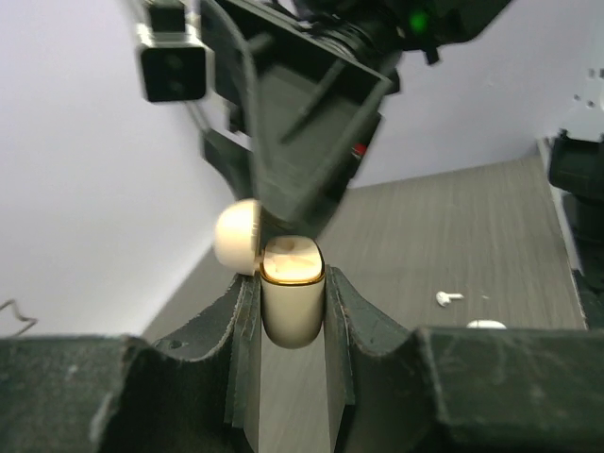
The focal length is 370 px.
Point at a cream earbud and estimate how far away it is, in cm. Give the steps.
Location: (293, 268)
Edges: (292, 236), (292, 348)
Span in pixels = 348 - 236 = 112 px
Real span ≈ 4.1 cm
Distance from the camera = focal length × real span / span in pixels = 370 × 4.1 / 112 = 13.5 cm
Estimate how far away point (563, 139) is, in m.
0.413
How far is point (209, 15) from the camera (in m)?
0.174
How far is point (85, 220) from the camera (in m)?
0.691
